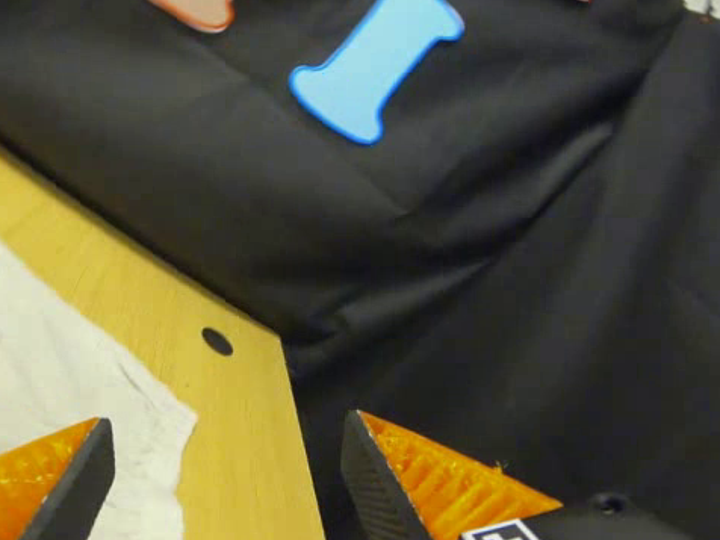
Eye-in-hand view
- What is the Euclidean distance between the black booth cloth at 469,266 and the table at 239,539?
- I'd say 69.6 cm.
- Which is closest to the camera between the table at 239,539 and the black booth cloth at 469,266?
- The table is closer.
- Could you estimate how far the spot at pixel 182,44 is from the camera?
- It's 53.3 cm away.
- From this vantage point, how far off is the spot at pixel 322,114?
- Around 65.8 cm.
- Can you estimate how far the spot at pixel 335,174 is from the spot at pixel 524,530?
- Somewhere around 66.0 cm.
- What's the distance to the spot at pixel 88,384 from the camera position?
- 38.9 cm or so.
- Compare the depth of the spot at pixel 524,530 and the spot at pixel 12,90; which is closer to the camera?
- The nearer one is the spot at pixel 524,530.
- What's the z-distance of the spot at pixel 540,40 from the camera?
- Around 72.9 cm.
